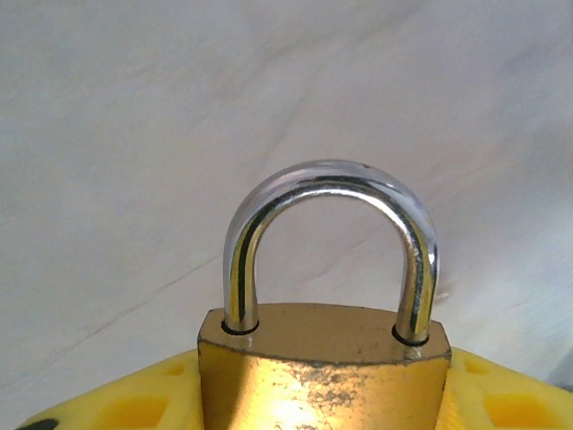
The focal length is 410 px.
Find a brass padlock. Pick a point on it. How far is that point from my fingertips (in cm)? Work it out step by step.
Where the fingertips would meet: pixel (321, 374), depth ≈ 9.3 cm
Brass padlock: pixel (310, 384), depth ≈ 7.1 cm
Forward = object depth − fingertip depth = 7.1 − 9.3 = -2.2 cm
Right of the fingertips ≈ -0.2 cm
Down from the fingertips ≈ -0.6 cm
Straight-line distance = √(forward² + right² + down²) = √((-2.2)² + (-0.2)² + (-0.6)²) = 2.3 cm
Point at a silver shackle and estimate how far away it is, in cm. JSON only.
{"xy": [346, 178], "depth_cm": 7.1}
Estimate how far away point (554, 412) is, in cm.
6.6
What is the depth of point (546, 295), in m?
0.441
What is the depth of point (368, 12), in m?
0.258
